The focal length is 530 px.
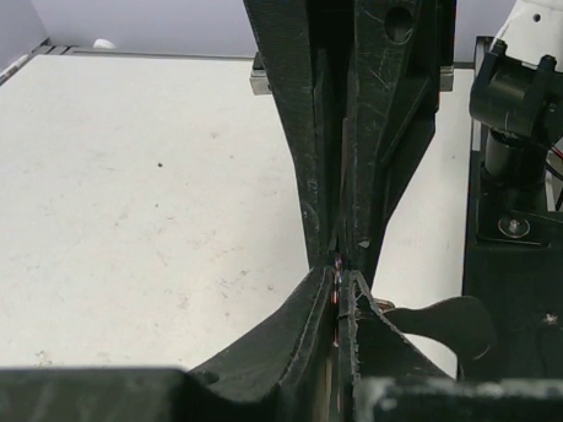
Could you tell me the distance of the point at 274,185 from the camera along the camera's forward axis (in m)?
0.61

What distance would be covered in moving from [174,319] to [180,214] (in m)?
0.14

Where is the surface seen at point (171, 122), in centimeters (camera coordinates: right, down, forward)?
(-14.4, -11.8, 73.7)

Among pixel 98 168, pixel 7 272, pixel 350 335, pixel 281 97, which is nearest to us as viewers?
pixel 350 335

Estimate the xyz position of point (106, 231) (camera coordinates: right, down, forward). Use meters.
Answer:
(-0.186, 0.022, 0.602)

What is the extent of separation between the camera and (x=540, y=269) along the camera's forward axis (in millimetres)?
463

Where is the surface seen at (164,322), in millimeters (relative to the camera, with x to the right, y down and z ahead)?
(-104, 101, 501)

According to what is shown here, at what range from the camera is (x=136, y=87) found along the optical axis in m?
0.81

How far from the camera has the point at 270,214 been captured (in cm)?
57.9

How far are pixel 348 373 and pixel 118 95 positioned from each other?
79.1 cm

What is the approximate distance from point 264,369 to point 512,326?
0.41m

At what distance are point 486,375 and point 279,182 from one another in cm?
31.5

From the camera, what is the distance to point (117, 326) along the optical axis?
1.661 feet

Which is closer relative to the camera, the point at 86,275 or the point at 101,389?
the point at 101,389

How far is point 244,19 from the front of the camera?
85.6 cm

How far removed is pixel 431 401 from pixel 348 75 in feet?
0.47

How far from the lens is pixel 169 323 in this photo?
1.635 feet

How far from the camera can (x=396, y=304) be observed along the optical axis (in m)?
0.47

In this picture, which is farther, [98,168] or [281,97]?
[98,168]

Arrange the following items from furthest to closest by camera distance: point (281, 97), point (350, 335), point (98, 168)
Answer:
point (98, 168), point (281, 97), point (350, 335)

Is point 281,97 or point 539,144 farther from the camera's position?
point 539,144

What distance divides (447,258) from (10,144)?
0.59 m

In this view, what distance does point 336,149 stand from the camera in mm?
163
